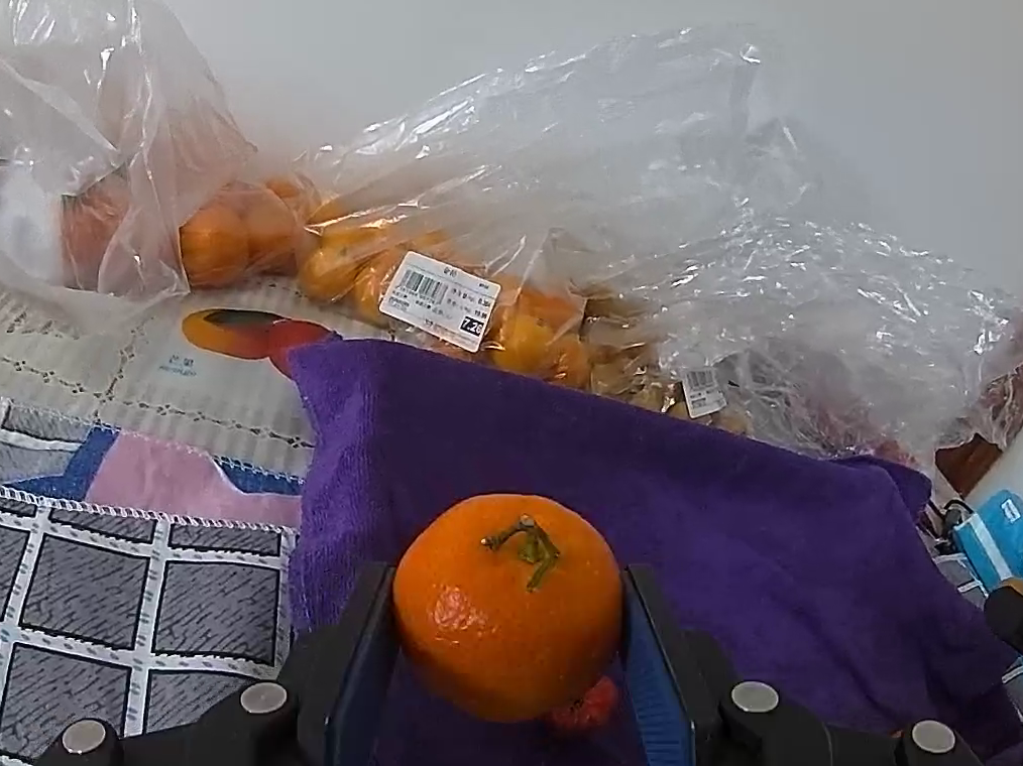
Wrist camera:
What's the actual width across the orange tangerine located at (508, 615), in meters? roughly 0.040m
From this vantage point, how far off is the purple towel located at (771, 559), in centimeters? roughly 28.6cm
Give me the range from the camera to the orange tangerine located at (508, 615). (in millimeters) roughly 96mm
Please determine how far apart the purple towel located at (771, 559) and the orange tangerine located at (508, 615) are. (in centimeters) roughly 23.5cm
